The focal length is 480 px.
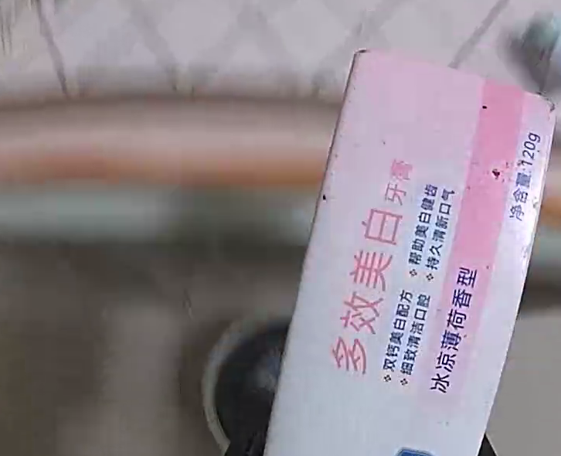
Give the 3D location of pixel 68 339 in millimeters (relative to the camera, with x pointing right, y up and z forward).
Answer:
(-436, -205, 877)

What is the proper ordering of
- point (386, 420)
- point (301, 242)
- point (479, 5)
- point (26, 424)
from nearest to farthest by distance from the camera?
1. point (386, 420)
2. point (301, 242)
3. point (479, 5)
4. point (26, 424)

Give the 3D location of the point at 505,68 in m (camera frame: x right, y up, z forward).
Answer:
(0.148, 0.116, 0.288)

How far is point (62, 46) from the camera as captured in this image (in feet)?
0.880

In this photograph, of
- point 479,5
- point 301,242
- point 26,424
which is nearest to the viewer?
point 301,242

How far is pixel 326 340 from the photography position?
88 mm

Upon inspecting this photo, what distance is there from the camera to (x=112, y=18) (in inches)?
10.89

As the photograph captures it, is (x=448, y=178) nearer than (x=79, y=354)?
Yes

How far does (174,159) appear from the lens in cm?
24.8

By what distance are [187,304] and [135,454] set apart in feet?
1.034

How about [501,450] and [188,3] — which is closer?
[188,3]

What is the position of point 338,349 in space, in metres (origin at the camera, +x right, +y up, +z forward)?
(0.011, -0.023, 0.088)

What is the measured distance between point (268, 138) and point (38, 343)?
0.834m

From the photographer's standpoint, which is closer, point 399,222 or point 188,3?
point 399,222

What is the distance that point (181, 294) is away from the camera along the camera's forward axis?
2.987 feet

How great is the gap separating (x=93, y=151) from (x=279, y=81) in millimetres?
111

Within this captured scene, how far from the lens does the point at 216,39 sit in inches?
10.83

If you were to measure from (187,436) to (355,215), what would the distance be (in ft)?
2.848

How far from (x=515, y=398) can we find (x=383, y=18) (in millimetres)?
903

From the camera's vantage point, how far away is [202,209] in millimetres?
244

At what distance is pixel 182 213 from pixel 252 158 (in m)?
0.046

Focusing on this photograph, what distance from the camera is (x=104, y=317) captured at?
89.6cm

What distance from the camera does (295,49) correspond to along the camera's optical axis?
10.88 inches
